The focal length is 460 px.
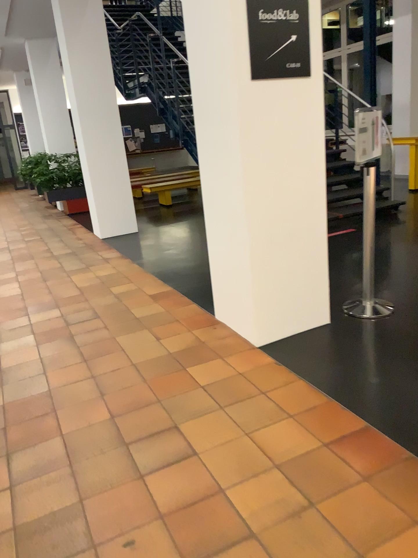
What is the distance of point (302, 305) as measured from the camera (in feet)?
10.1

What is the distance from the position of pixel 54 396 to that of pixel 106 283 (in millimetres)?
2041

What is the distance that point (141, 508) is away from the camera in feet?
5.78

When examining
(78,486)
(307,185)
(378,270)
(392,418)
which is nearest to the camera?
(78,486)

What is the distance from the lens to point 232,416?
88.6 inches

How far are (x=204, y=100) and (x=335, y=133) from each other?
32.8 inches

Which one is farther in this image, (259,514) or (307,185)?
(307,185)

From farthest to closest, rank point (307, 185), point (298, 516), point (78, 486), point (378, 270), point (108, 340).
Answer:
1. point (378, 270)
2. point (108, 340)
3. point (307, 185)
4. point (78, 486)
5. point (298, 516)

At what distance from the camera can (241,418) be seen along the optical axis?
223 centimetres

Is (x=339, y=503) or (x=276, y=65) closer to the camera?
(x=339, y=503)

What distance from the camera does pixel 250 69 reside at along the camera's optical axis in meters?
2.53

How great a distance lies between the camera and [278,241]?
113 inches

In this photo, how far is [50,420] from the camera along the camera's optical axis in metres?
2.39

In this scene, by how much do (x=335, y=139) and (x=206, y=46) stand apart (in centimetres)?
95

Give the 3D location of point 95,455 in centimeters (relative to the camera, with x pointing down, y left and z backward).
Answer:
(82, 51, -208)

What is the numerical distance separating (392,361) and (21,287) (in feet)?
11.8

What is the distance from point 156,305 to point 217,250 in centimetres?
97

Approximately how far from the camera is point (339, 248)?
461 centimetres

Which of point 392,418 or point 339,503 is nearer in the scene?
point 339,503

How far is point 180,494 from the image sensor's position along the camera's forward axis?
1799 millimetres

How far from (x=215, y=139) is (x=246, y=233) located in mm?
613

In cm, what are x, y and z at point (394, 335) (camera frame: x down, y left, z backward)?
(39, -116, -288)

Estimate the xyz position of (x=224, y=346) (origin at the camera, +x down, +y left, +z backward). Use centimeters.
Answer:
(48, -11, -301)
